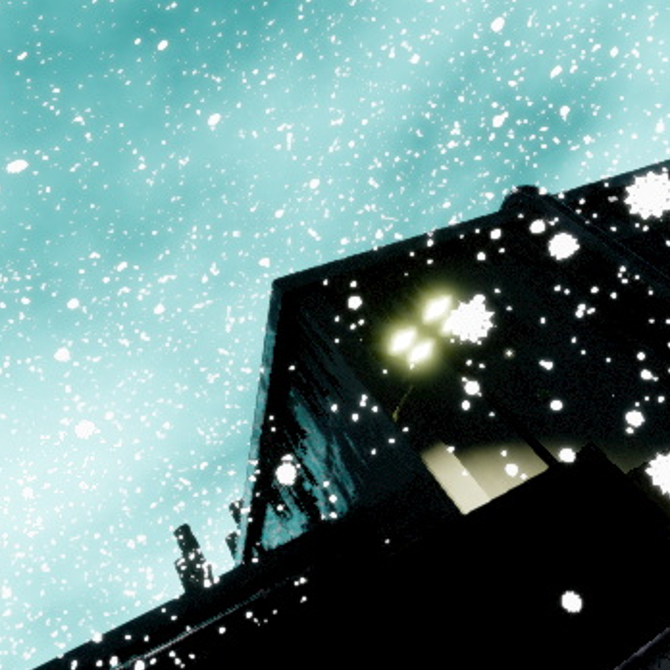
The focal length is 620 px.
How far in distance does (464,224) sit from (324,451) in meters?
11.0

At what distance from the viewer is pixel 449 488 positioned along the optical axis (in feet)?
60.0

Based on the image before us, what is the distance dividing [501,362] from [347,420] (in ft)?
18.8

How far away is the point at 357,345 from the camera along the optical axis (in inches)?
836

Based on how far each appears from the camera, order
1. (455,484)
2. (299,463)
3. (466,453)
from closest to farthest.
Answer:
(455,484) → (466,453) → (299,463)

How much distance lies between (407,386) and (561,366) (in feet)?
19.0

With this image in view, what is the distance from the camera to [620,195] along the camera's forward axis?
3097cm

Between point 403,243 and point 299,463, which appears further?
point 299,463

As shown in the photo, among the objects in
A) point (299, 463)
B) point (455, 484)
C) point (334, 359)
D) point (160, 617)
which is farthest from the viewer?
point (299, 463)

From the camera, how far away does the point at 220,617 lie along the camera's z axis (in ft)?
76.7

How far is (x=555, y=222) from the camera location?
26494 millimetres

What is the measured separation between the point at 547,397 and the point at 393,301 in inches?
240

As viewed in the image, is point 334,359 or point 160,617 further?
point 160,617

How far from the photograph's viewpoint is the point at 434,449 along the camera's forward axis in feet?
62.4

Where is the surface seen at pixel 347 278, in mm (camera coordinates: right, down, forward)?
(409, -2186, 23196)

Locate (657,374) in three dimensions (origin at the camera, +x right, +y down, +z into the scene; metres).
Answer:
(11.02, 1.20, 23.37)

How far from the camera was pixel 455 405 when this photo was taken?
68.7ft

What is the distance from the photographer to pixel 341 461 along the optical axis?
24.5 metres

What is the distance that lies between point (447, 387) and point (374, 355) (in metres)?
2.58

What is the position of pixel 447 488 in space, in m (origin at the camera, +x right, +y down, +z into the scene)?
(3.01, 4.13, 18.27)

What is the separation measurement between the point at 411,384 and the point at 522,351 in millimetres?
4676

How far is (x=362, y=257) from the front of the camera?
77.6ft
